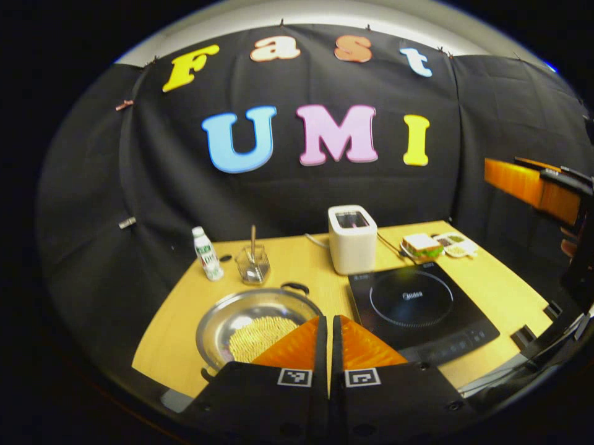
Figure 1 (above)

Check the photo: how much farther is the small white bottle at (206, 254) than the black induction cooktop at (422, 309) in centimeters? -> Approximately 28.1 cm.
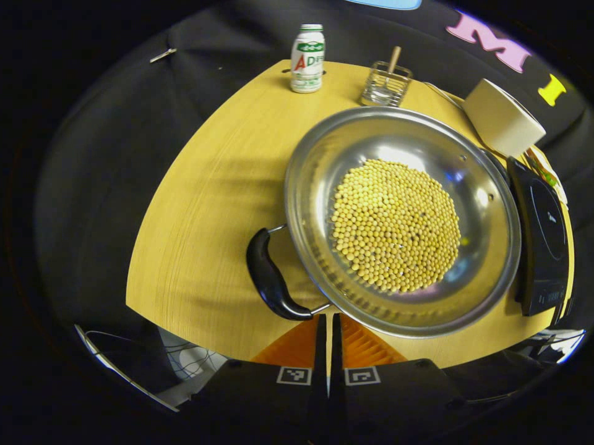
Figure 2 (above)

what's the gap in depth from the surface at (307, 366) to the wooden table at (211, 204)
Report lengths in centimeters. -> Approximately 16.8 cm.
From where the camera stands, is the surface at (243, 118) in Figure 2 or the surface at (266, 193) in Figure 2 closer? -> The surface at (266, 193) in Figure 2.
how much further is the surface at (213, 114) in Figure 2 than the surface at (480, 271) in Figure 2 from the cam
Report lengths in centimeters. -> Approximately 16.3 cm.
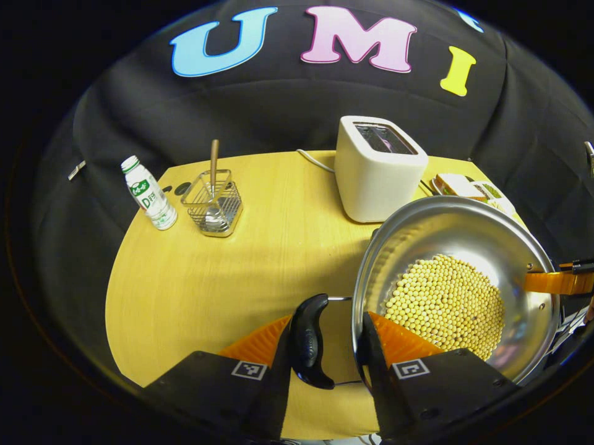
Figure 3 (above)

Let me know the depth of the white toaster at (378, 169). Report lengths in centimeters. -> Approximately 25.4 cm.
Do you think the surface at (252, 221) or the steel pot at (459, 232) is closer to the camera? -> The steel pot at (459, 232).
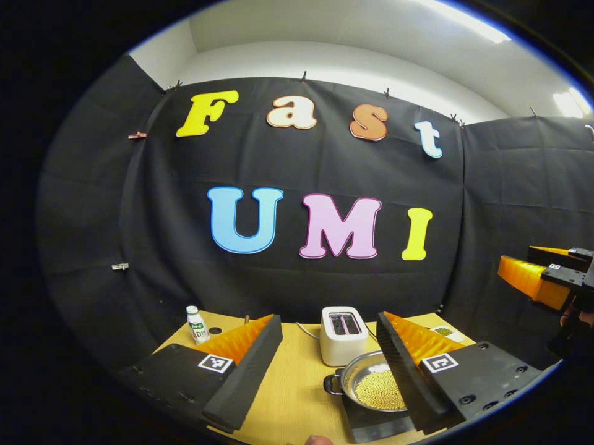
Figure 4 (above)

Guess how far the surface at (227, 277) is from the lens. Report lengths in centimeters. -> Approximately 81.6 cm.
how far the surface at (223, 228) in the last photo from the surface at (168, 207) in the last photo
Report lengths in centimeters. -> Approximately 32.1 cm.
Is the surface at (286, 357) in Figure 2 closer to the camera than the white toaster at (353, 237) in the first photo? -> Yes.
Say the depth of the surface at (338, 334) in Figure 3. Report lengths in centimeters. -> Approximately 23.4 cm.
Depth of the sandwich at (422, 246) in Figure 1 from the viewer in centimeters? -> Approximately 53.8 cm.
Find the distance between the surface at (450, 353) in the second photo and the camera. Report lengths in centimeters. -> Approximately 13.8 cm.
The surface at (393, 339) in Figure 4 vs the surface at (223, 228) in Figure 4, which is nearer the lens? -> The surface at (393, 339) in Figure 4.
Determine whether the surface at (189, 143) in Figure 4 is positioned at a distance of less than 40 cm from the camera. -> No.
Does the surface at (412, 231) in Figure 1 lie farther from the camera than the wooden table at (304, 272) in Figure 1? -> Yes.
